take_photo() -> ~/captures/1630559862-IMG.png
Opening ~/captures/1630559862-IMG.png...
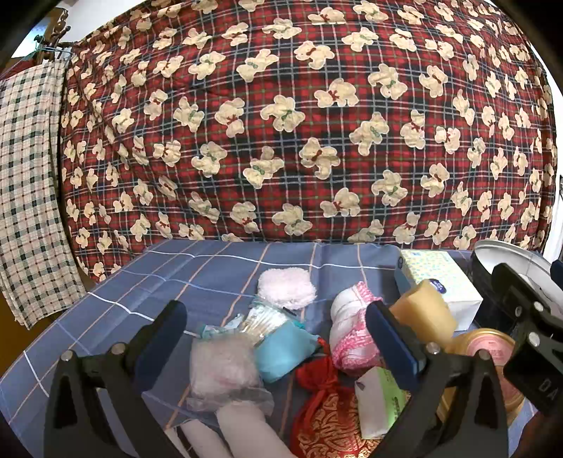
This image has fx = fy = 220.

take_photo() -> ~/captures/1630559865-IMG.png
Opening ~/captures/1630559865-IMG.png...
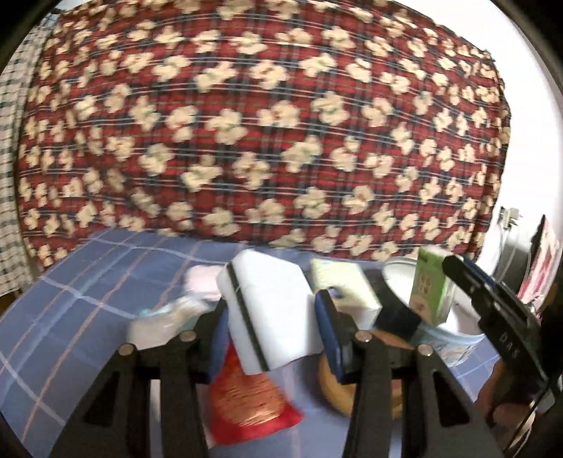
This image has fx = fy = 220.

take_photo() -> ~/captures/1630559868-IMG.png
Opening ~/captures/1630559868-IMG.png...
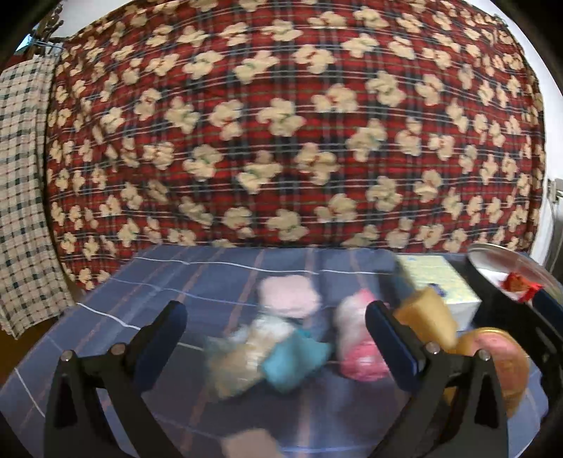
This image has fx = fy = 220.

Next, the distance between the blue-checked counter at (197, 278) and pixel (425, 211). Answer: Going straight from the blue-checked counter at (197, 278) to pixel (425, 211) covers 47.3 centimetres.
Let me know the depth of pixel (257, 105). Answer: Pixel (257, 105) sits 32.0 centimetres from the camera.
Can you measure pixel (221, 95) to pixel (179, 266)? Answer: In the real scene, pixel (221, 95) and pixel (179, 266) are separated by 32.6 centimetres, point to point.
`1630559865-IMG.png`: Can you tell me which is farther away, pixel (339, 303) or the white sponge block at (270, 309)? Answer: Of pixel (339, 303) and the white sponge block at (270, 309), the camera is farther from pixel (339, 303).
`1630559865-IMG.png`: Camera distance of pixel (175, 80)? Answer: The camera is separated from pixel (175, 80) by 31.1 centimetres.
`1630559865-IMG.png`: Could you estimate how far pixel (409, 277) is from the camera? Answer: The estimated depth of pixel (409, 277) from the camera is 43.8 centimetres.
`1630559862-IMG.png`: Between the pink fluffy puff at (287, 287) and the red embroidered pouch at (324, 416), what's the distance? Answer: The distance of the pink fluffy puff at (287, 287) from the red embroidered pouch at (324, 416) is about 16.4 centimetres.
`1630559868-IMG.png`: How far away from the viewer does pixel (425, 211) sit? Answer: Relative to the camera, pixel (425, 211) sits at a depth of 37.9 centimetres.
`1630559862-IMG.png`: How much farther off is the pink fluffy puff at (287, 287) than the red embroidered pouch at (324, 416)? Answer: The pink fluffy puff at (287, 287) is more remote from the camera than the red embroidered pouch at (324, 416) by 15.2 centimetres.
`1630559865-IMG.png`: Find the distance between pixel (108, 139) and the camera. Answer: Pixel (108, 139) is at a depth of 33.9 centimetres.
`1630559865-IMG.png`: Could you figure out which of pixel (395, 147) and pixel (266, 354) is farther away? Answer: Of the two, pixel (395, 147) and pixel (266, 354), the farther is pixel (395, 147).
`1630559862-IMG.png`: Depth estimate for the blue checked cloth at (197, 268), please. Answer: The depth of the blue checked cloth at (197, 268) is 35.9 centimetres.
